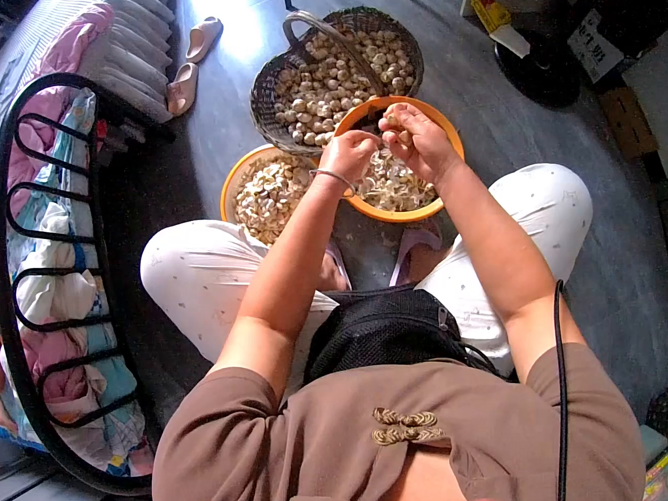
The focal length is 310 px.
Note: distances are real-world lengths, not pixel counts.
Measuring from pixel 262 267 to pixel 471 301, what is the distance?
0.30 meters

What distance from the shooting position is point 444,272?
460 millimetres

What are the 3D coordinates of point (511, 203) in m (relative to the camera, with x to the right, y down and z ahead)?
(0.246, -0.069, 0.379)

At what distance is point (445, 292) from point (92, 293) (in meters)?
0.61

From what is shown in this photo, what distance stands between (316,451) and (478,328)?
309mm

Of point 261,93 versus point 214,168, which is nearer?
point 261,93

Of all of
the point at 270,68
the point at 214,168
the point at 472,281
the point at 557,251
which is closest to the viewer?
the point at 557,251

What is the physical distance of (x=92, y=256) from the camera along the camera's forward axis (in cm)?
49.9

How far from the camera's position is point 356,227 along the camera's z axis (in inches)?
34.16

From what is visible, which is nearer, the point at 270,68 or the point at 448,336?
the point at 448,336

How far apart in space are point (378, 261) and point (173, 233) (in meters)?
0.57

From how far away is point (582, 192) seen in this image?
0.33 metres

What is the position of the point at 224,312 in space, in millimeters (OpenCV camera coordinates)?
(-156, 86, 414)

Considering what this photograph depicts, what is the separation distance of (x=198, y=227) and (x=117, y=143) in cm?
70.8

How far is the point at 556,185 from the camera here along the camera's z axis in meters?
0.34

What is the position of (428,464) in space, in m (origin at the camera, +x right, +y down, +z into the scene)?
(0.077, 0.174, 0.200)

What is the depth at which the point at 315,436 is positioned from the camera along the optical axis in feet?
0.69

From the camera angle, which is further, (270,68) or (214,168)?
(214,168)

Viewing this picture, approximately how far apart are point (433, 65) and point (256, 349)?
1001mm

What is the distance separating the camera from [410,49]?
71.8 cm

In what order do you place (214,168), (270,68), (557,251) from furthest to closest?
(214,168) → (270,68) → (557,251)

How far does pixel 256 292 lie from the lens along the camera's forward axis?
39.1 cm

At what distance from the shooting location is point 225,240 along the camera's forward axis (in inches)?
17.59
